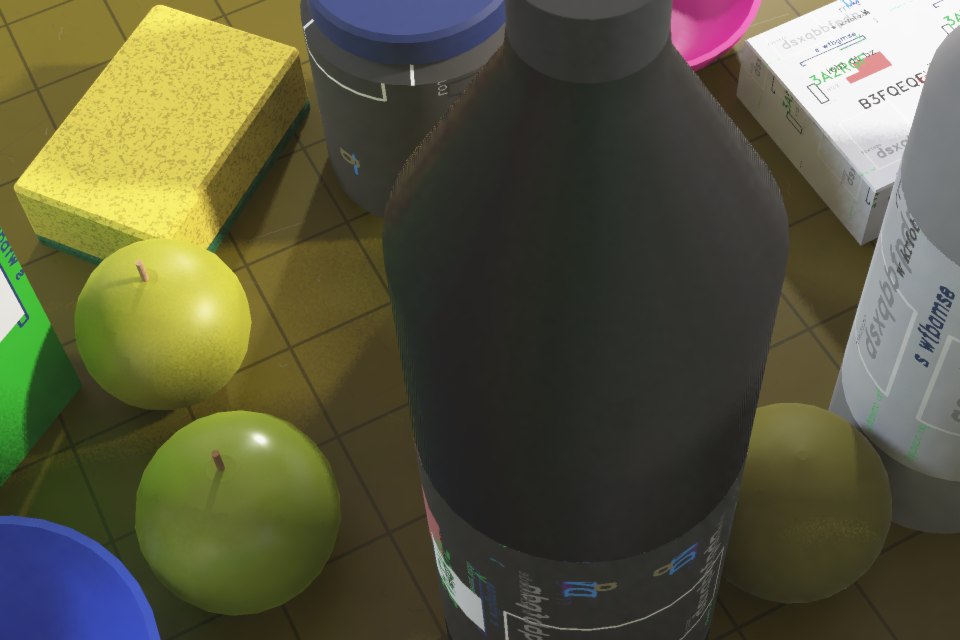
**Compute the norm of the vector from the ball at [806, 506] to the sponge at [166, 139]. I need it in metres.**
0.292 m.

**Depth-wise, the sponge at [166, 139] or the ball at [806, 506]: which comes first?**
The ball.

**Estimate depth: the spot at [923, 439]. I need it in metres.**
0.489 m.

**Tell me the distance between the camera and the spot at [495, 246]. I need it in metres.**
0.294 m.

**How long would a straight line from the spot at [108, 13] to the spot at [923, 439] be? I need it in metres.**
0.417 m.

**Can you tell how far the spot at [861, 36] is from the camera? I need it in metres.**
0.620 m.

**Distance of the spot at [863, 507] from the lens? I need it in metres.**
0.481 m.

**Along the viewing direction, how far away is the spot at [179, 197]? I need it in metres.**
0.588 m.

